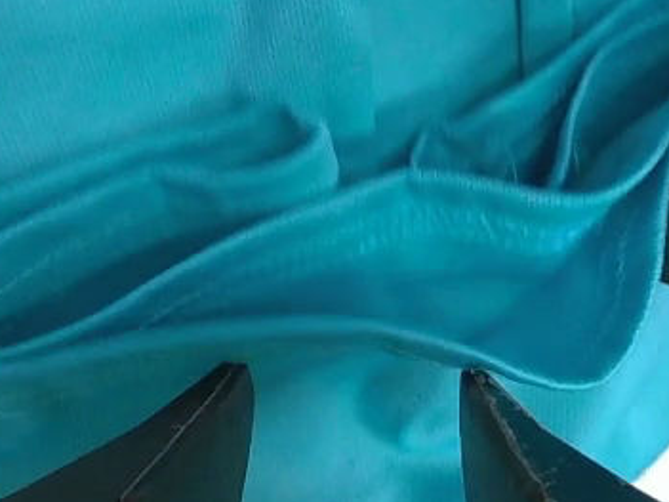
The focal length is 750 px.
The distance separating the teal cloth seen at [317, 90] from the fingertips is 6 centimeters.
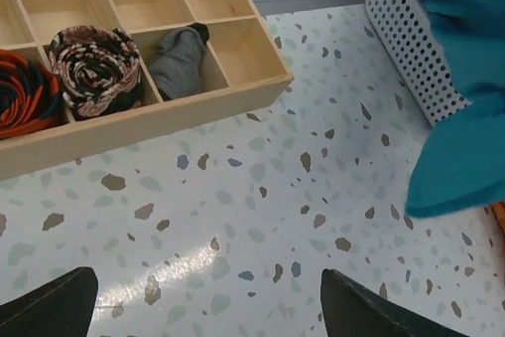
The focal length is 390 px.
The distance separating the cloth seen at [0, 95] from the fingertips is 25 centimeters.
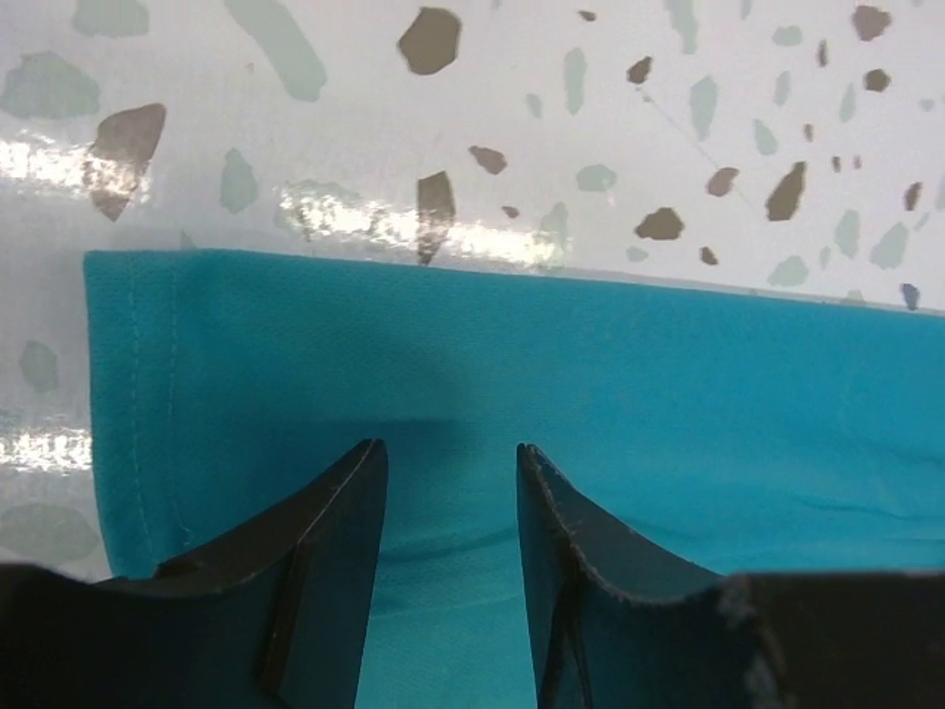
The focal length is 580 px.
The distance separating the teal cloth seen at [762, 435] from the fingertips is 13 centimeters.
